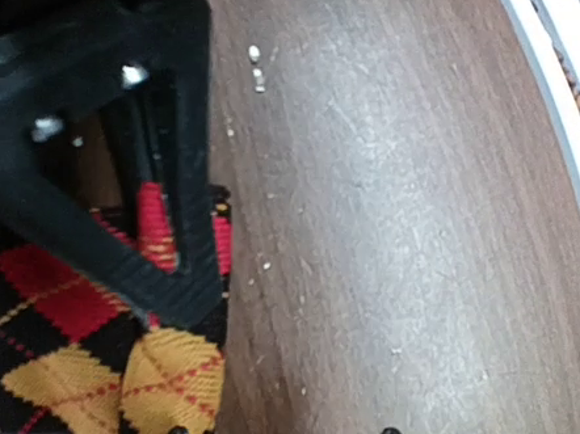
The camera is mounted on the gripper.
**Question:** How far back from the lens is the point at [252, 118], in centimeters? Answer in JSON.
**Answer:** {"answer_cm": 13.7}

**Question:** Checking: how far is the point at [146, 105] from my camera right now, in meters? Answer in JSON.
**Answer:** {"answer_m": 0.097}

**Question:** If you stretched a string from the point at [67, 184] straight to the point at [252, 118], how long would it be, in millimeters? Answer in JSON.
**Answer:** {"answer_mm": 64}

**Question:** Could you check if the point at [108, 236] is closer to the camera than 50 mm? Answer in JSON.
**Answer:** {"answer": false}

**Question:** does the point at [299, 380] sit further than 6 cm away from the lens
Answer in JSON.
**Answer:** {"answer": true}

